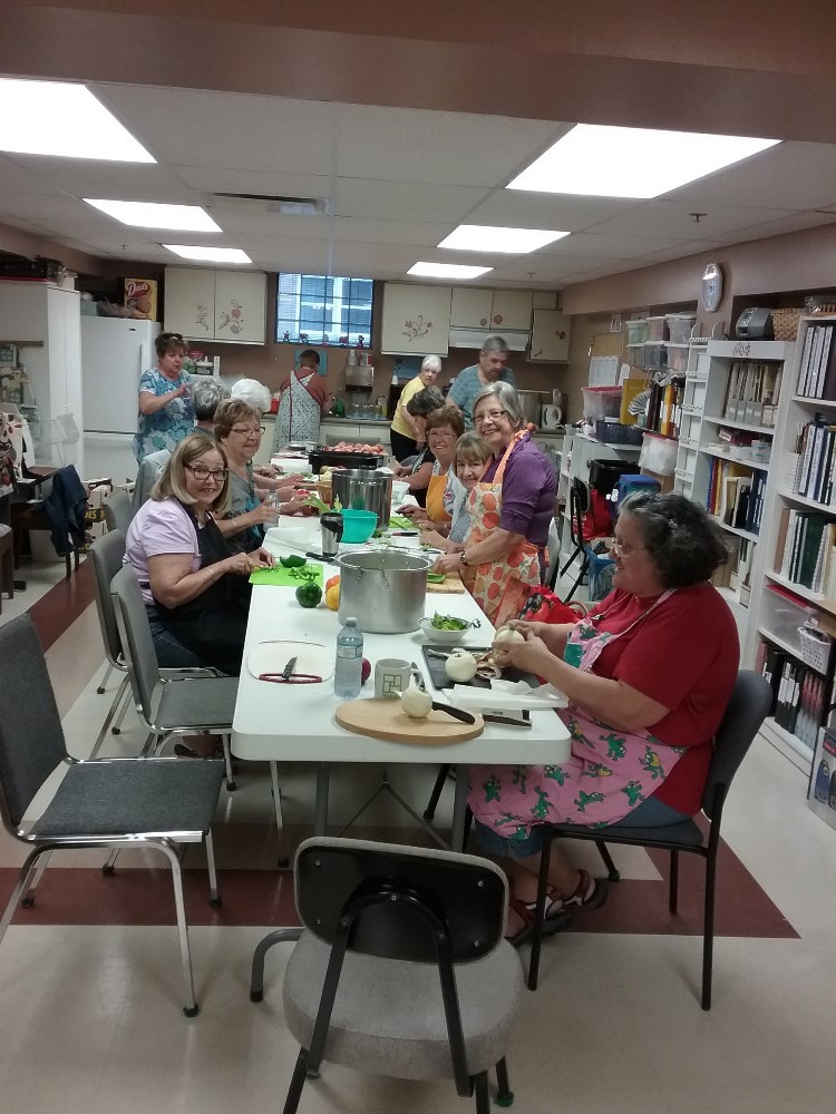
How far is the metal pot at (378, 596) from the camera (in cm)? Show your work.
Opposite edges: (339, 590), (427, 590)
Actual size: about 25.3 cm
Size in the image = 427 - 339 = 88 px
Focal length: about 890 px
Depth = focal length * actual size / size in the image = 890 * 25.3 / 88 = 255.9 cm
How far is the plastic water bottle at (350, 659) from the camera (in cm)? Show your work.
Opposite edges: (351, 618), (347, 699)
Actual size: about 19.4 cm
Size in the image = sqrt((351 - 347)^2 + (699 - 618)^2) = 81 px
Depth = focal length * actual size / size in the image = 890 * 19.4 / 81 = 213.2 cm
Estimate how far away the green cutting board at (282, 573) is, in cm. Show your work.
Opposite edges: (250, 575), (323, 575)
Actual size: about 26.0 cm
Size in the image = 323 - 250 = 73 px
Depth = focal length * actual size / size in the image = 890 * 26.0 / 73 = 317.0 cm
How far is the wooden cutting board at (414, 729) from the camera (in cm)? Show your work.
Opposite edges: (335, 713), (482, 732)
Actual size: about 32.6 cm
Size in the image = sqrt((482 - 335)^2 + (732 - 713)^2) = 148 px
Depth = focal length * actual size / size in the image = 890 * 32.6 / 148 = 196.0 cm
